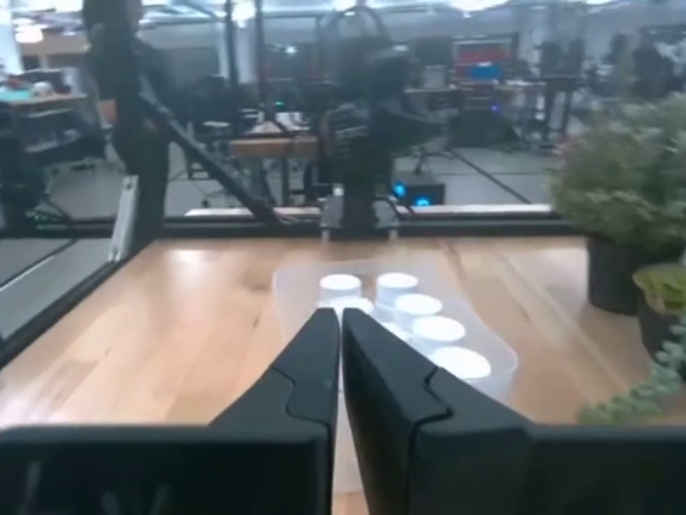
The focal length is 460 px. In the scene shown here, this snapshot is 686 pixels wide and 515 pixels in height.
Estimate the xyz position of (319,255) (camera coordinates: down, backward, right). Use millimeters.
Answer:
(-3, -700, -37)

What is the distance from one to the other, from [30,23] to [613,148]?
530.5 centimetres

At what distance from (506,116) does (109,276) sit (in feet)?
15.04

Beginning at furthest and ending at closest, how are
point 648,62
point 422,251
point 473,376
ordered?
1. point 648,62
2. point 422,251
3. point 473,376

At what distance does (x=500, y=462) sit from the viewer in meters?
0.04

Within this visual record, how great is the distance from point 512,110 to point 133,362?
4.75m

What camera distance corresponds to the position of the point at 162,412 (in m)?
0.36

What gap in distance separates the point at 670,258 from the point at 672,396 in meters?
0.14

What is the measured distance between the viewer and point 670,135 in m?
0.42

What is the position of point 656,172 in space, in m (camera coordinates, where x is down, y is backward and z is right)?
(-0.074, -0.429, 0.271)

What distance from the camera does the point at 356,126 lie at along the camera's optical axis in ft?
1.88

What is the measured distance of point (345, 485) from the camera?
0.948 feet

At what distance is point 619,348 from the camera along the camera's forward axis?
455mm

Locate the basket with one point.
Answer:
[292,288]

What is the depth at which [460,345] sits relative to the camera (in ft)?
1.07

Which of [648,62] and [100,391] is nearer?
[100,391]

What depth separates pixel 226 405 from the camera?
1.204 feet

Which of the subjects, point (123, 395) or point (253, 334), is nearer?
point (123, 395)
